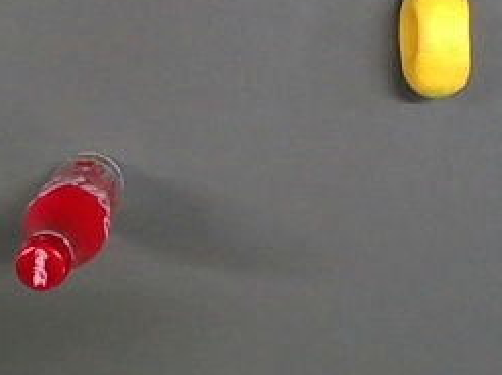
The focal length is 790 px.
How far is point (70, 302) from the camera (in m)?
0.610
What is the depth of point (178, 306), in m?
0.611
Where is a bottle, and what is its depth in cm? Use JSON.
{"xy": [66, 219], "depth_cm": 44.9}
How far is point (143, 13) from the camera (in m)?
0.575
